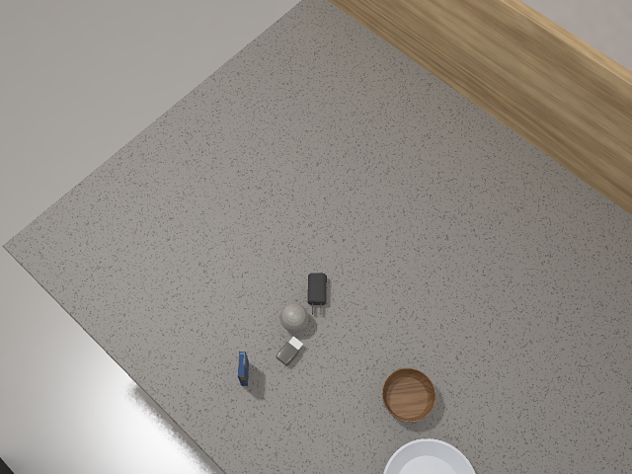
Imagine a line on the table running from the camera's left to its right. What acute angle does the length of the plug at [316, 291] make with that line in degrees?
89
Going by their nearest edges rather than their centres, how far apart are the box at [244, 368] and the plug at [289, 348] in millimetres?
41
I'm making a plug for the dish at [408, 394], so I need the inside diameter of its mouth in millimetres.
74
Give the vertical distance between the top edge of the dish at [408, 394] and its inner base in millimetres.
21
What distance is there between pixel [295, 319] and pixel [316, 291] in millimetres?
63
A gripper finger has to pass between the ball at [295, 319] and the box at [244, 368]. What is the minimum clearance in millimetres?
70
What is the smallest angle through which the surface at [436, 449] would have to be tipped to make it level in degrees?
41
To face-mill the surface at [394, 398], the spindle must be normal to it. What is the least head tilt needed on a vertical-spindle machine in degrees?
0
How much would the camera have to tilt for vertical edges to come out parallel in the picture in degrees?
66
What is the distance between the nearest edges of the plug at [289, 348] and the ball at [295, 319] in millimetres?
6
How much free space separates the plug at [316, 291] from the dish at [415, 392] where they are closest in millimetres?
138
